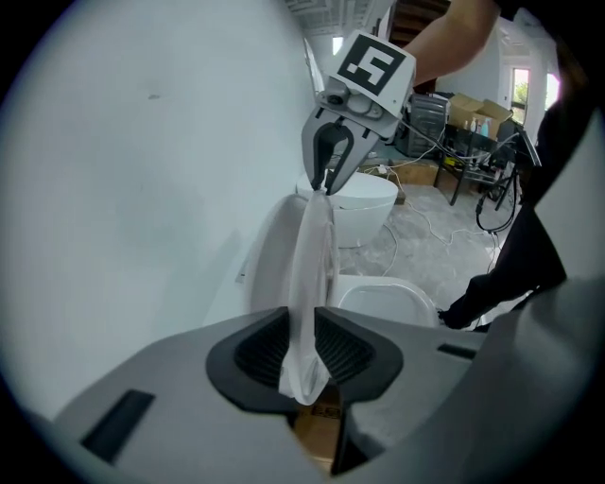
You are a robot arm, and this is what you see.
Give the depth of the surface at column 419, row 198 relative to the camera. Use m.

1.354

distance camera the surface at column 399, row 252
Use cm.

96.4

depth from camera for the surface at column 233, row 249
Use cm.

37.3

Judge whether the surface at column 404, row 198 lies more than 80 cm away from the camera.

Yes.

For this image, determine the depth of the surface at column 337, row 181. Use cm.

17.9

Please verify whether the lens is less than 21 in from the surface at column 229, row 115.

Yes.

